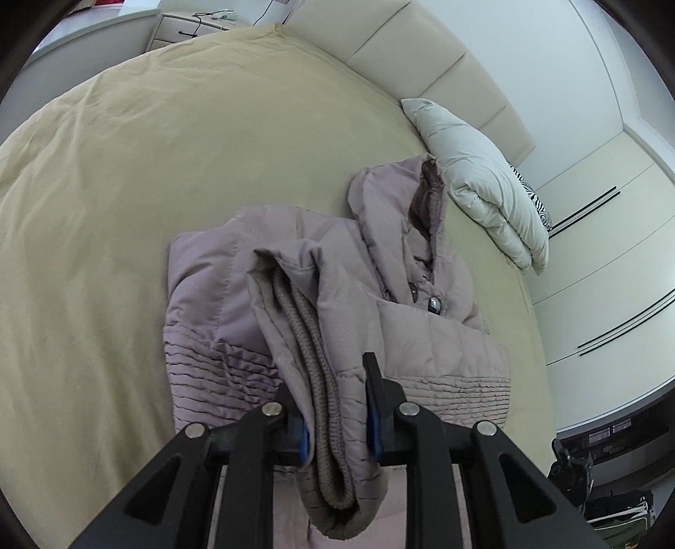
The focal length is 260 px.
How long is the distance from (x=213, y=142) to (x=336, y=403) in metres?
0.317

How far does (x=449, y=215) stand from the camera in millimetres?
721

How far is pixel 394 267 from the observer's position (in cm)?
30.4

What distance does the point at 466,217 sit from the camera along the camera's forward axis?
837 mm

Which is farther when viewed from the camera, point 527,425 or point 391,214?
point 527,425

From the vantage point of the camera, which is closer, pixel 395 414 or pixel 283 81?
pixel 395 414

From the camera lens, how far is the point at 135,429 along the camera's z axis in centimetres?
10.4

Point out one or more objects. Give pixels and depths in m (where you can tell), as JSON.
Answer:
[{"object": "beige bed", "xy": [147, 168], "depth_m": 0.182}, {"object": "mauve padded coat", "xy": [252, 304]}, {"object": "collar", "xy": [426, 202], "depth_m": 0.449}, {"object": "padded headboard", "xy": [422, 55]}, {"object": "pale pillow", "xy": [476, 178], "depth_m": 0.740}]

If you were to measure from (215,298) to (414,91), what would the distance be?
1.598 meters

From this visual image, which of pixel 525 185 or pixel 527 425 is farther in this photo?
pixel 525 185

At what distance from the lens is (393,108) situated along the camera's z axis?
104.0 centimetres

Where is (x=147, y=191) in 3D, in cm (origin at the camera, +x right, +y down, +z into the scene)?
(-17.4, -9.3, 17.6)

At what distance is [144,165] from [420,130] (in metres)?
1.238

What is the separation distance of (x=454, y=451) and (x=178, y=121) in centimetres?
39.2

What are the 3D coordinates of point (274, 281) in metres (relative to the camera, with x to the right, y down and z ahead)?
(-0.026, -0.005, 0.106)

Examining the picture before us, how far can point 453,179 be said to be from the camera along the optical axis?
0.800 metres

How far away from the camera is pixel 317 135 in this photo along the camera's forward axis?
425 millimetres

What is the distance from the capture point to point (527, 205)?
0.823 metres
